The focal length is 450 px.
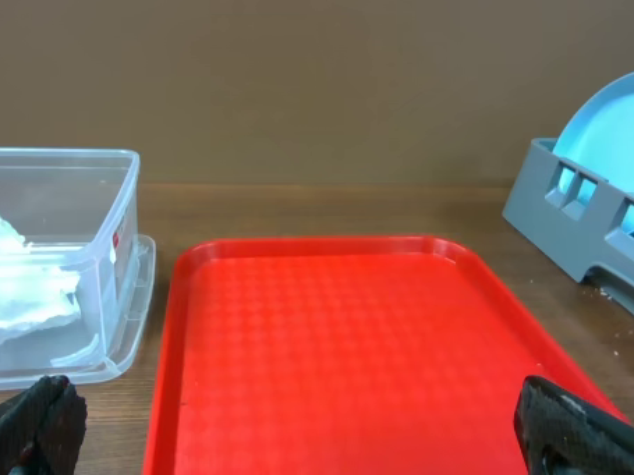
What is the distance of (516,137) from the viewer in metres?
0.652

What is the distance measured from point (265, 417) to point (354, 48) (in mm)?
443

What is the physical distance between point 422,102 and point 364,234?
0.704 feet

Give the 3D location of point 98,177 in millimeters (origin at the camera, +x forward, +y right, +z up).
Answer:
(399, -197, 54)

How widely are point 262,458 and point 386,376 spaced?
4.28 inches

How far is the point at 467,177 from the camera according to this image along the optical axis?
0.672 m

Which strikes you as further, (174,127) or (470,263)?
(174,127)

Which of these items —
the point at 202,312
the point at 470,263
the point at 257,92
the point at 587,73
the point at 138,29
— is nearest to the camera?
the point at 202,312

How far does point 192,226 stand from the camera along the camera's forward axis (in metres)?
0.500

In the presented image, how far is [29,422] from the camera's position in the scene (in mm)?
76

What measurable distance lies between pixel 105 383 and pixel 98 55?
15.14 inches

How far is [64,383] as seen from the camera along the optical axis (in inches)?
3.45

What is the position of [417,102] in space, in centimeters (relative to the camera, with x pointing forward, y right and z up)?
(60.1, 13.1, 17.8)

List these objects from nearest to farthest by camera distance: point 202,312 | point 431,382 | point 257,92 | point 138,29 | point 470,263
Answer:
point 431,382 → point 202,312 → point 470,263 → point 138,29 → point 257,92

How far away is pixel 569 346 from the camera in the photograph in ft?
1.242

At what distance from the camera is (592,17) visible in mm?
585

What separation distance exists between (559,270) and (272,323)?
31.3 cm

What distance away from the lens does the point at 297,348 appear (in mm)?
345

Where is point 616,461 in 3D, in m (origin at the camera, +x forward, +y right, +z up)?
(0.067, 0.044, -0.033)

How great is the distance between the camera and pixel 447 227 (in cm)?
54.7

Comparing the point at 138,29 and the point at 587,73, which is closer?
the point at 138,29

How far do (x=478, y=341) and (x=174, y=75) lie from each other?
1.442 ft

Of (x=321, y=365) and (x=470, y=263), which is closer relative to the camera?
(x=321, y=365)
